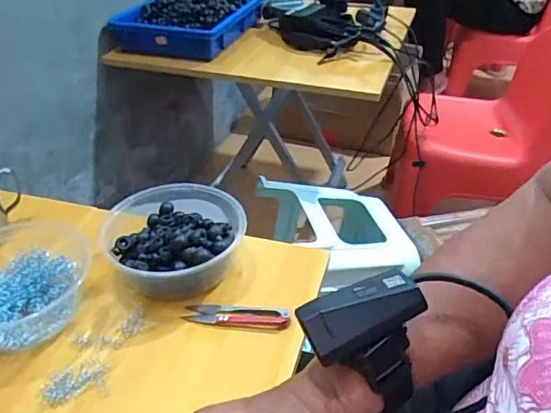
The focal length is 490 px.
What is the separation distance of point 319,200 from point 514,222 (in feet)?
2.272

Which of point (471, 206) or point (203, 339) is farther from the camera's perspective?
point (471, 206)

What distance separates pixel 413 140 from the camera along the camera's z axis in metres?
1.139

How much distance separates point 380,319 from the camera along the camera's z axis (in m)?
0.274

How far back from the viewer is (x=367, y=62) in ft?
3.426

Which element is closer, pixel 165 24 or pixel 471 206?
pixel 165 24

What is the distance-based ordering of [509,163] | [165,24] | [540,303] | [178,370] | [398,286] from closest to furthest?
[540,303]
[398,286]
[178,370]
[165,24]
[509,163]

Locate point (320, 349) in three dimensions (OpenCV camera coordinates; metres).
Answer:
(0.025, 0.079, 0.271)

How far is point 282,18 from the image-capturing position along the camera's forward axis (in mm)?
1112

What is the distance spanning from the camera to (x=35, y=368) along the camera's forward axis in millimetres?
432

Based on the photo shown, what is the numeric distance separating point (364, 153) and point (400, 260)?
0.778 m

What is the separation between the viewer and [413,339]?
29.9 centimetres

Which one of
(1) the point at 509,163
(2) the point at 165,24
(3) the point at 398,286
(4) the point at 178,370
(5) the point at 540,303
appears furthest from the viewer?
(1) the point at 509,163

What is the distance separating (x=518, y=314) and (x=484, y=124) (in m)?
1.086

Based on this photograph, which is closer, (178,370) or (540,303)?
(540,303)

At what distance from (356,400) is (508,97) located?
1146 mm

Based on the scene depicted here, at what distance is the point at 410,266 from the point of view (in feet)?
2.935

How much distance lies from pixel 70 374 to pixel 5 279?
4.91 inches

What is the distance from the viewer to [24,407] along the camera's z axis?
0.402 metres

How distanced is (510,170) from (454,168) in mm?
128

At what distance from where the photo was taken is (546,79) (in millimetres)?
1154

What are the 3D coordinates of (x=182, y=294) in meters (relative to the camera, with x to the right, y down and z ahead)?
(-0.091, 0.086, 0.482)

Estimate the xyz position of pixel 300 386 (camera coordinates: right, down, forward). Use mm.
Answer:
(15, 109, 297)
